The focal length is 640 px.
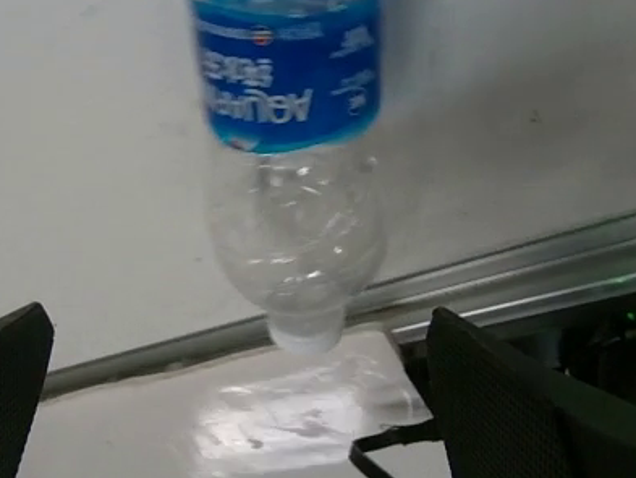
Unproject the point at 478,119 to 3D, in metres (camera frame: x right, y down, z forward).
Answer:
(0.057, -0.043, 0.235)

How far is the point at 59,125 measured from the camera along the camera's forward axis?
0.271m

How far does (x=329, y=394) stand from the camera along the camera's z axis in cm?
33.9

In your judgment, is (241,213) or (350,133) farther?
(241,213)

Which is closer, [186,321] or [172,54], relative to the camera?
[172,54]

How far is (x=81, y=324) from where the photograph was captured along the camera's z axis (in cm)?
35.1

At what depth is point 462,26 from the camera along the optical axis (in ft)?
0.712

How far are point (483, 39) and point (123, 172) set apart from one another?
160mm

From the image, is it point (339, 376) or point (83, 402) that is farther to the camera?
point (83, 402)

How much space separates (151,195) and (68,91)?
57 mm

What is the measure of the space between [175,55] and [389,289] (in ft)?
0.454

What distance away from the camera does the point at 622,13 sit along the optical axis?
206 mm

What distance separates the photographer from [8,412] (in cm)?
12.1

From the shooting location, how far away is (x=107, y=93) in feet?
0.843

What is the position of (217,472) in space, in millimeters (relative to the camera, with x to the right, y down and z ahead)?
(-66, 152, 407)

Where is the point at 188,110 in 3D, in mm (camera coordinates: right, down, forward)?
(-53, -52, 255)

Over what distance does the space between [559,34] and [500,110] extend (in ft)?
0.102

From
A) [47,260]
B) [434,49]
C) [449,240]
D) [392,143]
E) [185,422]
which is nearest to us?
[434,49]

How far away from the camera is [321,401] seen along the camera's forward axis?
0.343m

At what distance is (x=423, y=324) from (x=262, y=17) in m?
0.181

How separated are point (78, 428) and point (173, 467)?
6.9cm

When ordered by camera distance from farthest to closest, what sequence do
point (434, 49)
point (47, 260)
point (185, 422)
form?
1. point (185, 422)
2. point (47, 260)
3. point (434, 49)

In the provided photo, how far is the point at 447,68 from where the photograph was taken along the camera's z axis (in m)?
0.226
